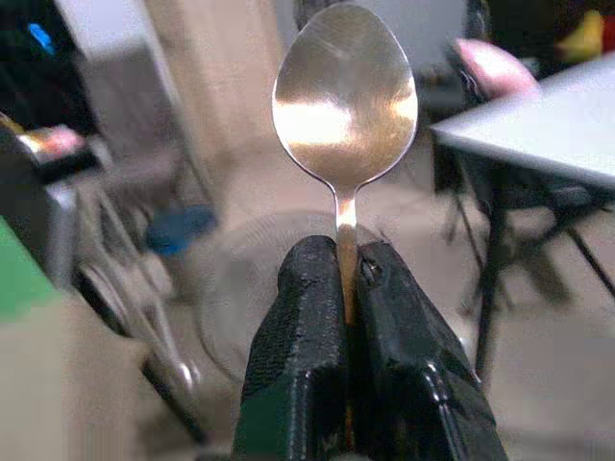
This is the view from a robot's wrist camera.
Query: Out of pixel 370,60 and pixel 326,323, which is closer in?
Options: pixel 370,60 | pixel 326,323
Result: pixel 326,323
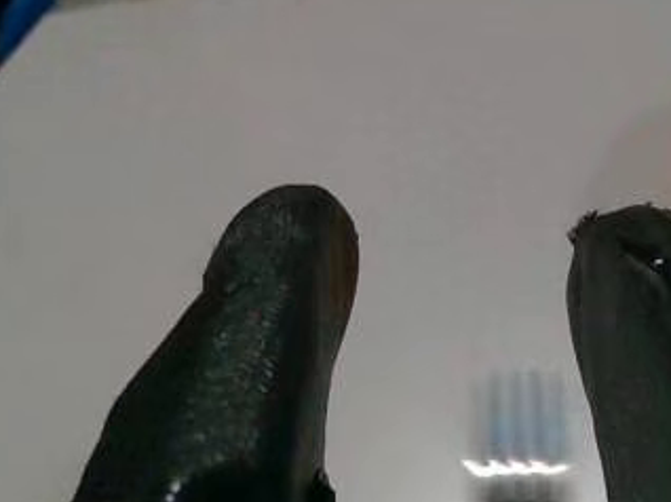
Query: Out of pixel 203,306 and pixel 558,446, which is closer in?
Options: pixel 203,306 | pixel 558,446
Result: pixel 203,306
